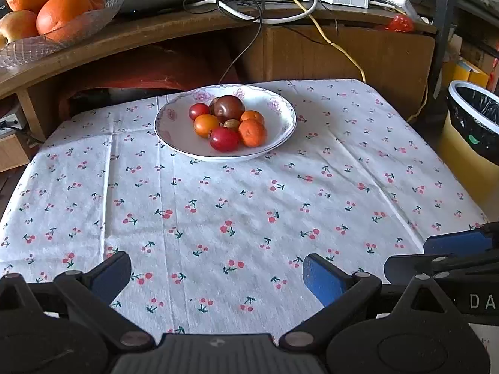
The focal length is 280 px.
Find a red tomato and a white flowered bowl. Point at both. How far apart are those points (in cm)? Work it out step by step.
Red tomato: at (224, 139), depth ≈ 32.4 cm
White flowered bowl: at (173, 124), depth ≈ 37.5 cm
Gap across the image ≈ 7.5 cm
Depth gap = 37.5 − 32.4 = 5.1 cm
Total distance = √(gap across the image² + depth gap²) = √(7.5² + 5.1²) = 9.1 cm
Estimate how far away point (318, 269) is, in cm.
12.0
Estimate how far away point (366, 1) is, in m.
0.46
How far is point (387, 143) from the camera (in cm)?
33.4
